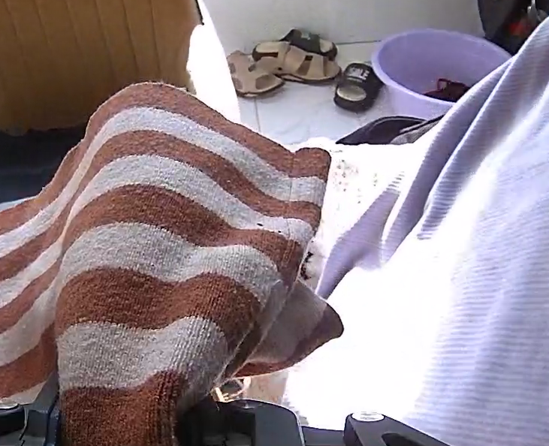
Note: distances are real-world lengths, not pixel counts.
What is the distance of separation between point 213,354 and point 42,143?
0.780 meters

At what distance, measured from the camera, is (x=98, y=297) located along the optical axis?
0.114 m

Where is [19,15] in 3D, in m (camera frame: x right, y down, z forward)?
(-0.398, -0.349, 0.804)

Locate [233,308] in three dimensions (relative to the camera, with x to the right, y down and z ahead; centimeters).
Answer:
(-0.9, 1.8, 11.9)

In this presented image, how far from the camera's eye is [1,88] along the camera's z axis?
0.846 m

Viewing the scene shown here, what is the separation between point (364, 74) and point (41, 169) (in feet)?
4.115

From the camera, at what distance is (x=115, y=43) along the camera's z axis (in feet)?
2.730

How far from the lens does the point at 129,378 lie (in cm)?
10.2

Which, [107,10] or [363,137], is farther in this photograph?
[107,10]

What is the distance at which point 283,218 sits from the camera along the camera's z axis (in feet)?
0.514

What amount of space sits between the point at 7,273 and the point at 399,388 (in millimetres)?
222

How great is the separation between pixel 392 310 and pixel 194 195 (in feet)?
0.851

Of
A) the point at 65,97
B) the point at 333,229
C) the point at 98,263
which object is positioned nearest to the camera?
the point at 98,263

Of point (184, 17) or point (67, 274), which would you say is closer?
point (67, 274)

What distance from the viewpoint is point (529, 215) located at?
0.301 m

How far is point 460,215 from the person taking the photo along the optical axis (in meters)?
0.384

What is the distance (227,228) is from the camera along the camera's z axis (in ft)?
0.470

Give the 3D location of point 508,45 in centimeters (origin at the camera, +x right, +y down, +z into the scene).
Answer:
(77.8, -55.4, 162.9)

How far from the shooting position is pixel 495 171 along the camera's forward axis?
1.206 ft

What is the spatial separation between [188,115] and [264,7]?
1.902 m

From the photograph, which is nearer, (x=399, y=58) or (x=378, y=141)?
(x=378, y=141)

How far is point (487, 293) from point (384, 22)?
1891mm

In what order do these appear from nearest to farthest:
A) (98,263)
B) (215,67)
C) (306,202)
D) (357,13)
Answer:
(98,263) → (306,202) → (215,67) → (357,13)
